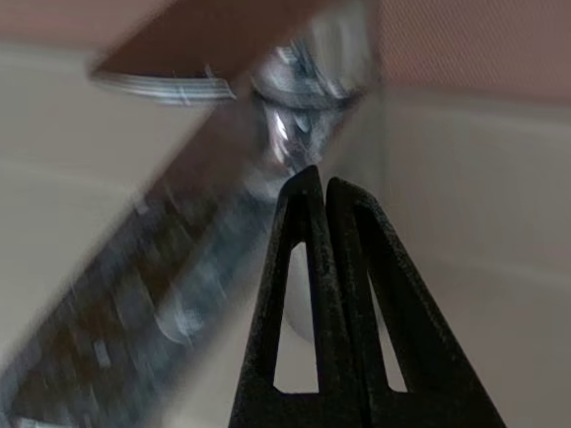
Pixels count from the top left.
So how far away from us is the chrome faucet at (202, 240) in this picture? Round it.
14cm
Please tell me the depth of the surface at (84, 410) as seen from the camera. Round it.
11cm
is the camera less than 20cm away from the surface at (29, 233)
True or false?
false
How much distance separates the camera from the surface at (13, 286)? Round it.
34cm
